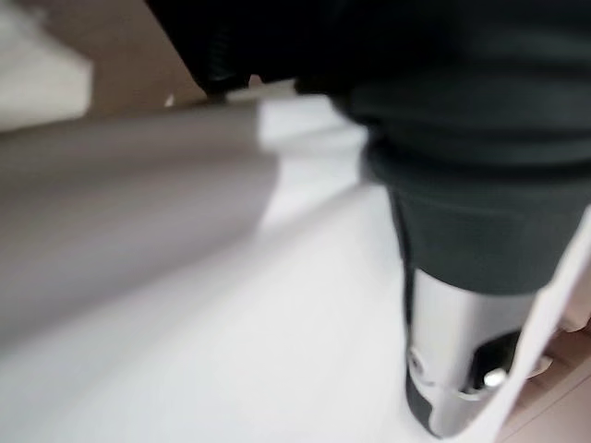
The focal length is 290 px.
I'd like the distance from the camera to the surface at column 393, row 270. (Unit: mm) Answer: Roughly 122 mm.
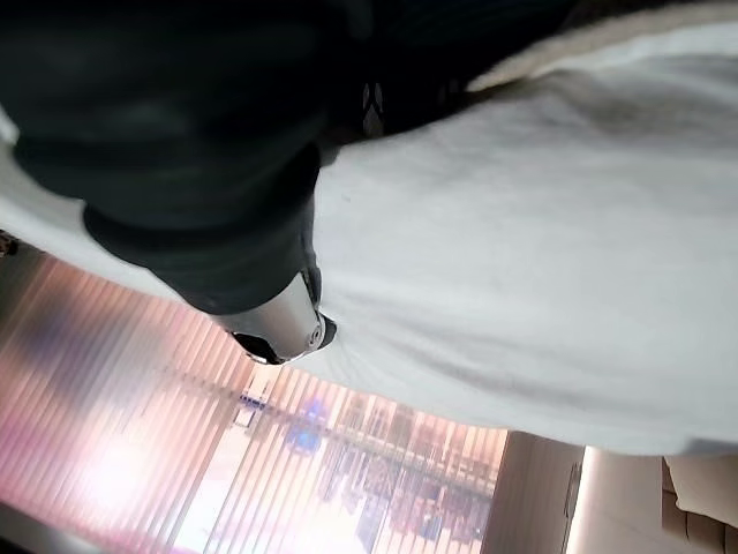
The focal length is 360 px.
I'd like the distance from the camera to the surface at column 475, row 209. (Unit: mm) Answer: Roughly 84 mm.
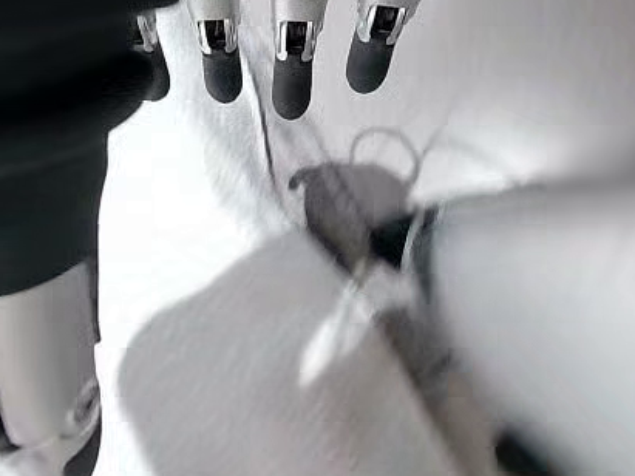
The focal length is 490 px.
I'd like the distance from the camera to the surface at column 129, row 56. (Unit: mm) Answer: Roughly 66 mm.
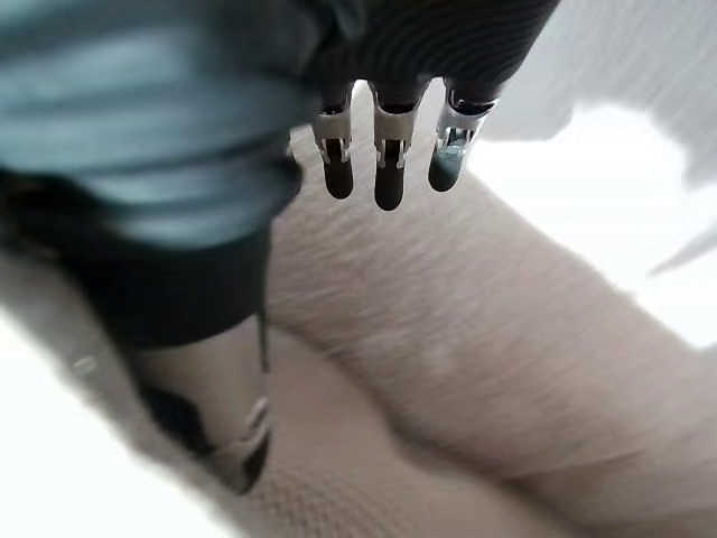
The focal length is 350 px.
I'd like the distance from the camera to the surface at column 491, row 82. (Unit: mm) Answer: Roughly 77 mm.
